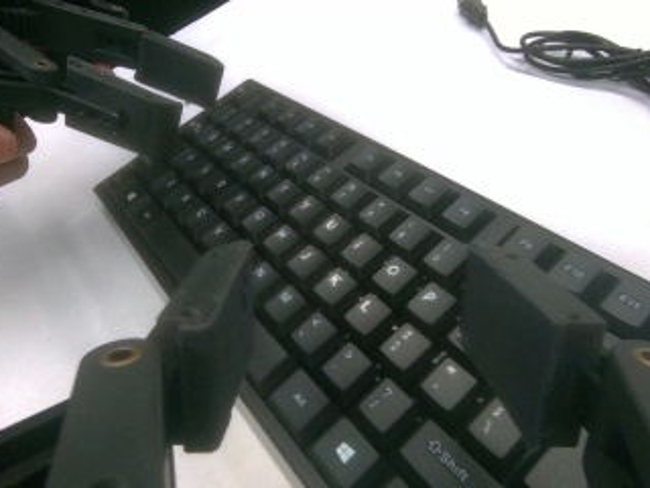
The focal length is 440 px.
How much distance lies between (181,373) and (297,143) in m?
0.187

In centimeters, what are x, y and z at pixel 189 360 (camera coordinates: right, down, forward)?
(-2.1, 1.8, 6.9)

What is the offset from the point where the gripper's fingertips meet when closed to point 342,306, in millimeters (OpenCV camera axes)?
(0, 18, 60)

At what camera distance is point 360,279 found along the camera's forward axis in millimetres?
180

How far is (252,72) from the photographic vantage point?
1.152 feet

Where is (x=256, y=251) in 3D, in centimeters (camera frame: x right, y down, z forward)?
(-3.2, 0.3, 20.6)

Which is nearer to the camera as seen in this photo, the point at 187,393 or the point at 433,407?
the point at 187,393

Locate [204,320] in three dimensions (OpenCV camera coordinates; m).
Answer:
(-0.019, 0.012, 0.070)

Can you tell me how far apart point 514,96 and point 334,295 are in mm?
173

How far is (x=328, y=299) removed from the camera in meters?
0.173

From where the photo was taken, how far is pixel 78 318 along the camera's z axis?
228 millimetres

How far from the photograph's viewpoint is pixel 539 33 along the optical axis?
0.274 metres

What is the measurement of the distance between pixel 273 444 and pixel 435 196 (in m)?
0.118

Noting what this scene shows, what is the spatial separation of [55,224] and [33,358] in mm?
100

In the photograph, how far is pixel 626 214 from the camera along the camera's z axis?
0.629 ft

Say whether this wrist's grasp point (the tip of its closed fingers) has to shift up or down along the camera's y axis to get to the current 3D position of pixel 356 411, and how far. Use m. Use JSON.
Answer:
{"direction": "down", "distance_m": 0.049}

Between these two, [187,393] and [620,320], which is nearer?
[187,393]

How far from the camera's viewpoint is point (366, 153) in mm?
221

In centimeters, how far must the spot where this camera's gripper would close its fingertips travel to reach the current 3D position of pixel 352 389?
5.7

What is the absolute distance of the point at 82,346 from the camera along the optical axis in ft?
0.707

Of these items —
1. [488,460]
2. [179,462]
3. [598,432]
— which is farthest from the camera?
[179,462]

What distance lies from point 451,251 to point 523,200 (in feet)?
0.204

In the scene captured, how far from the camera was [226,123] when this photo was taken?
0.901 ft

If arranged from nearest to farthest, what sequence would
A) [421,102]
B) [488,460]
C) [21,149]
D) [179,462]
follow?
[488,460]
[179,462]
[21,149]
[421,102]

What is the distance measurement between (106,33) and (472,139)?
192mm

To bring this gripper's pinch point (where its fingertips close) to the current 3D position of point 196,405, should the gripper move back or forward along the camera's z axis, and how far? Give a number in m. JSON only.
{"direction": "back", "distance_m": 0.041}
